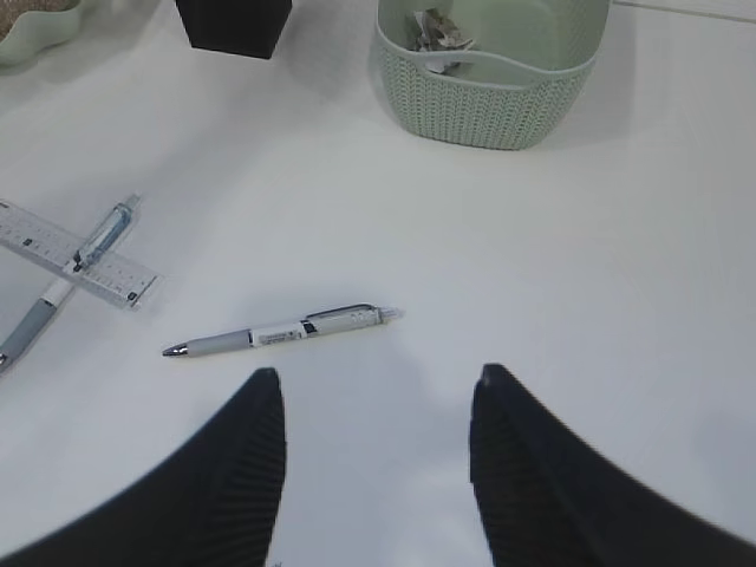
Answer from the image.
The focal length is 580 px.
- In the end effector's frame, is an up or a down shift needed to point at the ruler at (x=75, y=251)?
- You'd move down.
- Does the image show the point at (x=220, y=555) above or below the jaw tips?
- In the image, the point at (x=220, y=555) is below the jaw tips.
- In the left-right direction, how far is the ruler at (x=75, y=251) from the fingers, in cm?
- I'd say 20.2 cm to the left.
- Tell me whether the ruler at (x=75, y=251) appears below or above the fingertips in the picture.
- In the picture, the ruler at (x=75, y=251) is above the fingertips.
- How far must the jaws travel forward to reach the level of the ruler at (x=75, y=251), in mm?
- Something like 276 mm.
